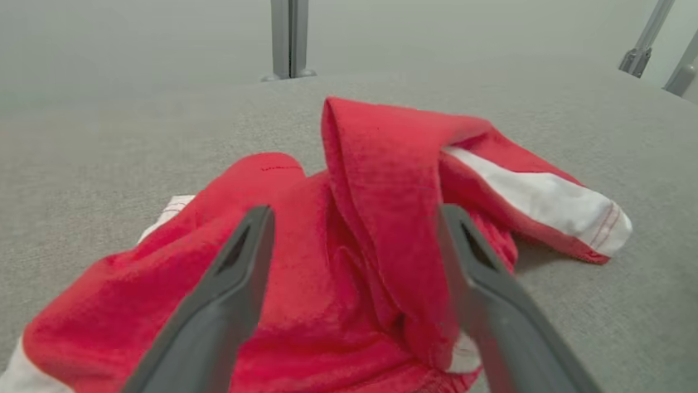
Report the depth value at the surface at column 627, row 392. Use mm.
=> roughly 199 mm
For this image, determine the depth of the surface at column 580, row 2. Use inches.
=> roughly 36.8 in
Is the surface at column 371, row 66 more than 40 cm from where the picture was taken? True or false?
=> true
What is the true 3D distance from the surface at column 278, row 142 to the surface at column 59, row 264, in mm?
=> roughly 165 mm
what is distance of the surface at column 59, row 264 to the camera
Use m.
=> roughly 0.223 m
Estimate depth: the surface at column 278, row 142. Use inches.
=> roughly 12.8 in
